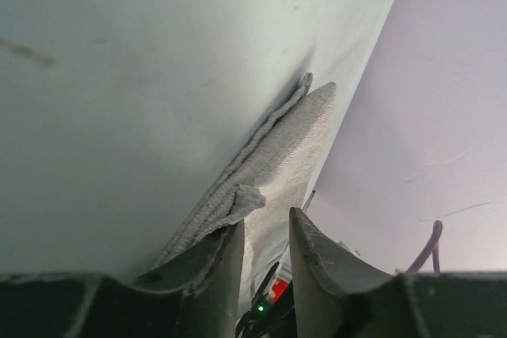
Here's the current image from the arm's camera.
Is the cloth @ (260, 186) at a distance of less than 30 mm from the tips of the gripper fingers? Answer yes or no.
Yes.
